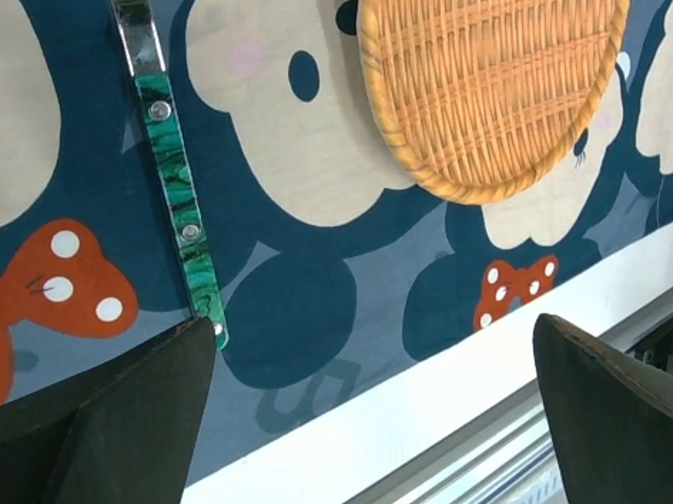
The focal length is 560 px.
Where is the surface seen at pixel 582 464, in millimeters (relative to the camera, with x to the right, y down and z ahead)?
(51, 44, 111)

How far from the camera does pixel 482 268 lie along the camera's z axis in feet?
1.088

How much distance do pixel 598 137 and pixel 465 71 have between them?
0.143 meters

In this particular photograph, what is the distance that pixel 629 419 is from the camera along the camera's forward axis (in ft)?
0.295

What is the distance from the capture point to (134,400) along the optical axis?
0.104 m

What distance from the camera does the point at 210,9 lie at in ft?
0.637

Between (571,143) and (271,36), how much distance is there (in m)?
0.181

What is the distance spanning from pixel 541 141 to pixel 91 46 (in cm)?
22.4

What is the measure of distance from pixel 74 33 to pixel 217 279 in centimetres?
10.3

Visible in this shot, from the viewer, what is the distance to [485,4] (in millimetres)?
257

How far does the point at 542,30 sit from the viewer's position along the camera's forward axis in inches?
11.02

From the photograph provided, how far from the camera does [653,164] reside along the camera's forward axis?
1.330 feet

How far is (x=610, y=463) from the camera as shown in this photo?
0.097 m

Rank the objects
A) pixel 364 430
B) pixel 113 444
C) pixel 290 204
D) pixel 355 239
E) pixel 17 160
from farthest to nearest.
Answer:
pixel 364 430
pixel 355 239
pixel 290 204
pixel 17 160
pixel 113 444

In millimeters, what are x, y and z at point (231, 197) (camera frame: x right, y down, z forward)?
(-41, -22, 224)

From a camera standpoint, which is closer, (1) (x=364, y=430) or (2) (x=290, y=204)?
(2) (x=290, y=204)

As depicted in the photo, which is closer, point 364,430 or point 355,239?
point 355,239

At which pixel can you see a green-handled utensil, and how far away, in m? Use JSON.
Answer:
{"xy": [178, 201], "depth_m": 0.206}
